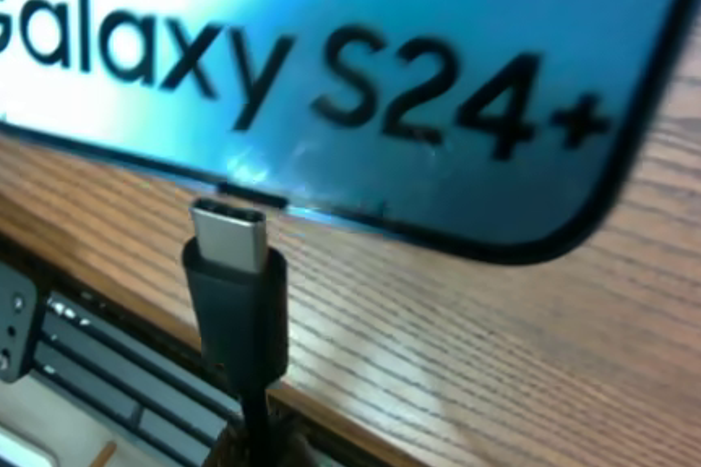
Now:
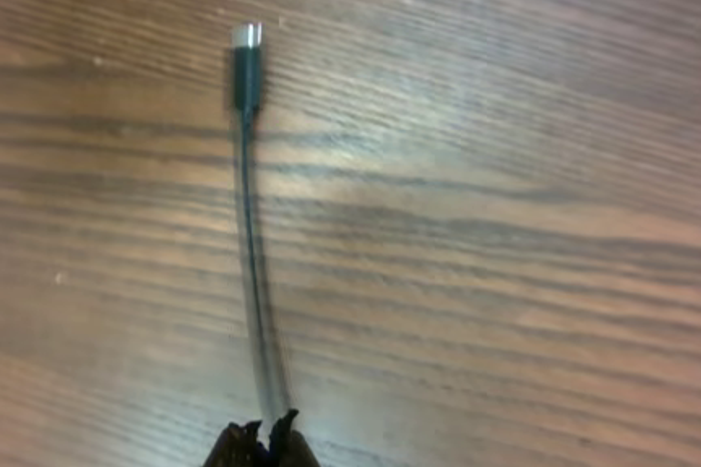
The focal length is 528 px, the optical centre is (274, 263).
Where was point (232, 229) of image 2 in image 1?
hidden
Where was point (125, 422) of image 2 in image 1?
[316, 261]
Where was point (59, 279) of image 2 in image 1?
hidden
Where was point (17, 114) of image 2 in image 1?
out of view
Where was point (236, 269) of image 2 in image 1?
hidden
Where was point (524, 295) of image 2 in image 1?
out of view
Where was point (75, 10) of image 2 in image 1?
out of view
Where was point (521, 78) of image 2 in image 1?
out of view
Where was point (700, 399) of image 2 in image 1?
out of view
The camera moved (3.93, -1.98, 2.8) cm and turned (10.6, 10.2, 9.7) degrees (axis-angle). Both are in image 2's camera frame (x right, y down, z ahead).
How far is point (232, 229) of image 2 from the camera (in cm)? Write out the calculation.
Match in image 1: hidden, so can't triangulate
Depth by eye ~ 19.4 cm
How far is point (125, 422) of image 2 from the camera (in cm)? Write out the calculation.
Match in image 1: (316, 261)
Lens distortion: small
With the camera's turn undone = (316, 261) rotated by (-10.6, -10.2, -9.7) degrees = (229, 360)
Shift in x = 229 - 125 = 104 px
Pixels from centre = 229 - 274 = -45 px
Depth = (focal length * move right - pixels from centre * move ahead) / shift = (528 * 3.93 - (-45) * 2.8) / 104 = (2075.04 - (-126)) / 104 = 2201.04 / 104 = 21.2 cm
